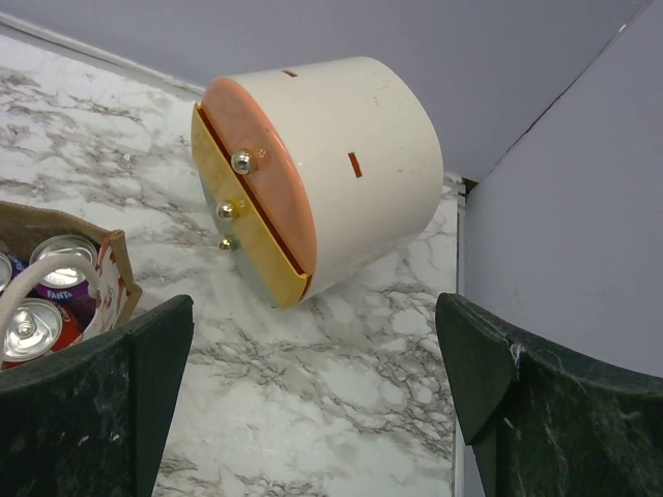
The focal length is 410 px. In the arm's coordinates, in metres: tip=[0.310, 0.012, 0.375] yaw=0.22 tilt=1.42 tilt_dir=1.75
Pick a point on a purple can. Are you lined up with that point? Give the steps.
Purple can: at (12, 263)
Where the gripper would land if it went straight down: (234, 426)
Gap right in the image ~ -0.214 m
Gap up in the image ~ 0.112 m
Image right, in the arm's axes = (cos(yaw), sin(yaw)) = (cos(0.22), sin(0.22)) = (0.976, 0.218)
Image up, in the arm's axes = (-sin(yaw), cos(yaw)) = (-0.218, 0.976)
Move = gap right * image right + gap up * image up = -0.214 * (0.976, 0.218) + 0.112 * (-0.218, 0.976) = (-0.233, 0.063) m
Goal = tip + move = (0.310, 0.012) + (-0.233, 0.063) = (0.077, 0.075) m
Distance to move = sqrt((-0.233)**2 + 0.063**2) = 0.241 m
Lined up (within 0.02 m)? 0.241 >= 0.02, so no
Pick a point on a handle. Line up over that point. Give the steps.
Handle: at (45, 266)
Where the gripper would land if it went straight down: (234, 426)
Gap right in the image ~ -0.136 m
Gap up in the image ~ 0.054 m
Image right, in the arm's axes = (cos(yaw), sin(yaw)) = (cos(0.22), sin(0.22)) = (0.976, 0.218)
Image up, in the arm's axes = (-sin(yaw), cos(yaw)) = (-0.218, 0.976)
Move = gap right * image right + gap up * image up = -0.136 * (0.976, 0.218) + 0.054 * (-0.218, 0.976) = (-0.145, 0.023) m
Goal = tip + move = (0.310, 0.012) + (-0.145, 0.023) = (0.165, 0.035) m
Distance to move = sqrt((-0.145)**2 + 0.023**2) = 0.147 m
Already lined up (within 0.02 m)? 0.147 >= 0.02, so no
